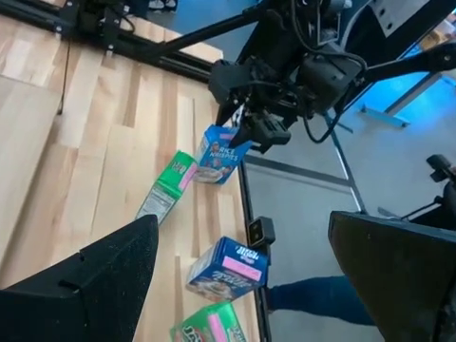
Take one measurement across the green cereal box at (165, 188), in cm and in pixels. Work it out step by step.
Real span ~ 3.9 cm
Opposite edges: (156, 182), (180, 198)
Apparent span = sqrt((180 - 156)**2 + (198 - 182)**2) = 29 px
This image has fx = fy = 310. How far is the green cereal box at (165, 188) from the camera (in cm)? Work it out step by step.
Distance from the camera = focal length * real span / apparent span = 310 * 3.9 / 29 = 41.7 cm
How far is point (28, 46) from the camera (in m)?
0.604
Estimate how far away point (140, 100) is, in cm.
66.2
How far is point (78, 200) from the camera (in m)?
0.480
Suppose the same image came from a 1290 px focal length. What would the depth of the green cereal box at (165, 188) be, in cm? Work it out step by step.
Distance from the camera = focal length * real span / apparent span = 1290 * 3.9 / 29 = 173.5 cm
